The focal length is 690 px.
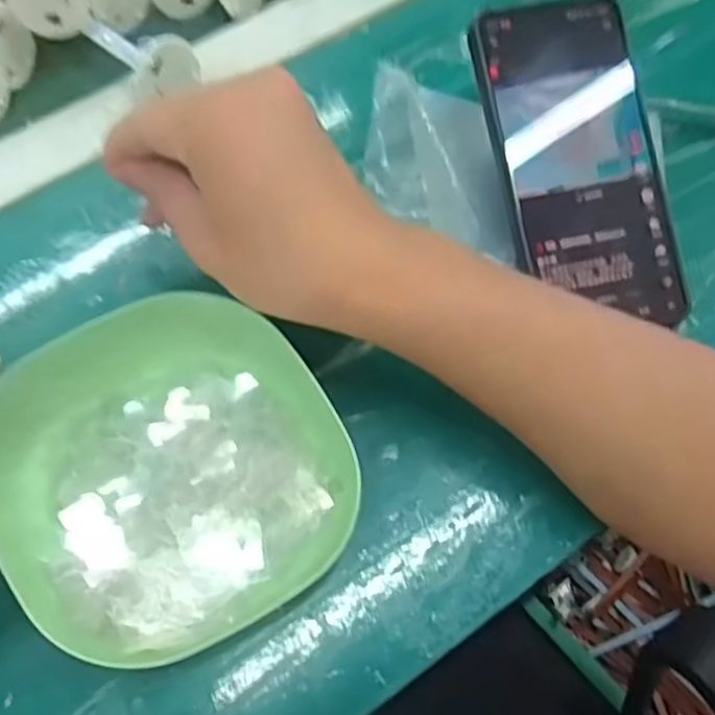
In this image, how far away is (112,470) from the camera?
28.9 centimetres

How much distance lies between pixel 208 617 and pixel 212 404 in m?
0.093

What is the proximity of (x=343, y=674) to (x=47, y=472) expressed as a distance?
0.499ft

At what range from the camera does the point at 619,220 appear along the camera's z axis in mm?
355

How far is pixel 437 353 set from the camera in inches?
10.71

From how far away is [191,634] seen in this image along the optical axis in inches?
9.91

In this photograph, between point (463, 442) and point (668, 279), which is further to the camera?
point (668, 279)

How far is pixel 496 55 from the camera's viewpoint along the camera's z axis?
0.364 m

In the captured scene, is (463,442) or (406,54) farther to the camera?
(406,54)

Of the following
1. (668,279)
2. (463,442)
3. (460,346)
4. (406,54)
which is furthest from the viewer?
(406,54)

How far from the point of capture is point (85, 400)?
302mm

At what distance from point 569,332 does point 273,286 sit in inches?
4.39

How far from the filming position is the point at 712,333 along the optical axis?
14.07 inches

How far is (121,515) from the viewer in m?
0.279

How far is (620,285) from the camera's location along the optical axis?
347 mm

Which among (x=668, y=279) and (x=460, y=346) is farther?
(x=668, y=279)

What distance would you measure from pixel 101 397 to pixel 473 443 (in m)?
0.169

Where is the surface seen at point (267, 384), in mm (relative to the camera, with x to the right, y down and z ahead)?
(-41, 15, 307)

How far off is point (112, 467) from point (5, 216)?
154 mm

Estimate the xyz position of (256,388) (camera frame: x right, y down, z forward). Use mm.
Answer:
(-46, 17, 306)

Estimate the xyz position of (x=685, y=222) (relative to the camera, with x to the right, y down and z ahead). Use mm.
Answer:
(170, -64, 386)

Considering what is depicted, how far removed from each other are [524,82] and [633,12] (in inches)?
5.70

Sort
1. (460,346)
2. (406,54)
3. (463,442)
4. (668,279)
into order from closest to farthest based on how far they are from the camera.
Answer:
(460,346) → (463,442) → (668,279) → (406,54)
